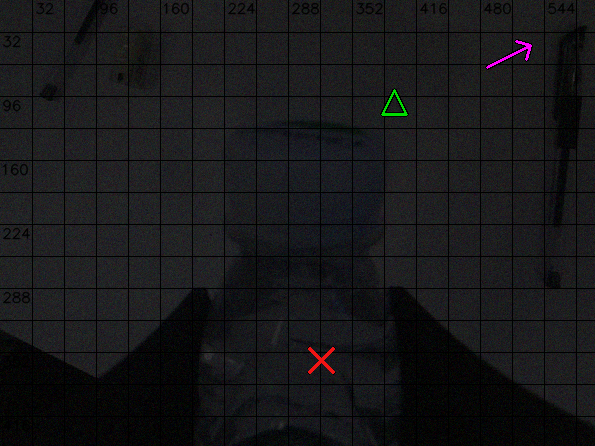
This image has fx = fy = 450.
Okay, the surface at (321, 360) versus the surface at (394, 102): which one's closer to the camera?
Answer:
the surface at (321, 360)
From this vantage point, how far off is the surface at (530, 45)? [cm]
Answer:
about 26.4 centimetres
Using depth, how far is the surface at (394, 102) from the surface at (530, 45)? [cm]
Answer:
about 8.2 centimetres
